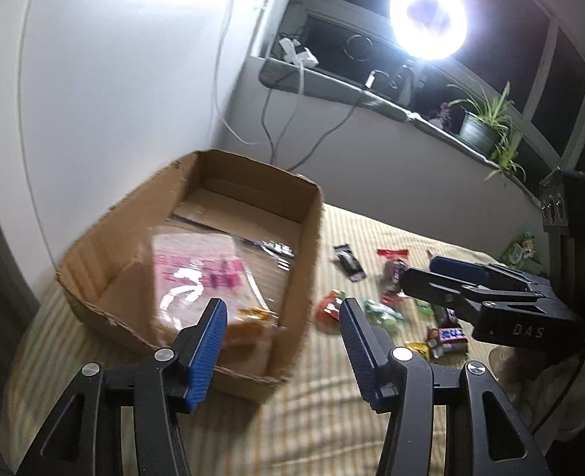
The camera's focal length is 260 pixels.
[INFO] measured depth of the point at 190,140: 18 in
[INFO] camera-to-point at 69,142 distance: 6 in
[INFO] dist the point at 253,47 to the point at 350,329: 28 in
